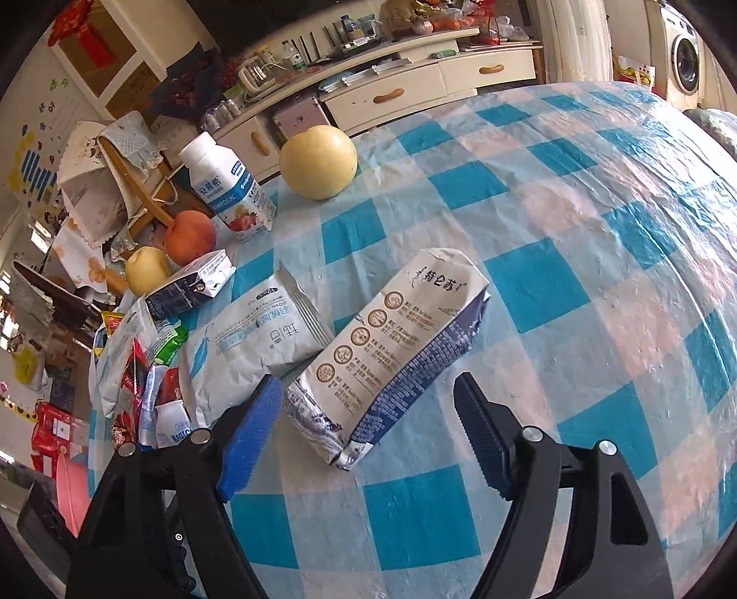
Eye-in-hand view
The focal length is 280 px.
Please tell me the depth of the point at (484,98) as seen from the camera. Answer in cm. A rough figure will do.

Approx. 29 cm.

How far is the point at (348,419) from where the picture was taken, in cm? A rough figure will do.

Approx. 13 cm.

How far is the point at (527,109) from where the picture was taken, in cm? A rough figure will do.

Approx. 25 cm.

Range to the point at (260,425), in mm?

Approx. 90 mm.

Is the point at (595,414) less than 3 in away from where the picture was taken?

No.

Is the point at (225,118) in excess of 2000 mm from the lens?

No.

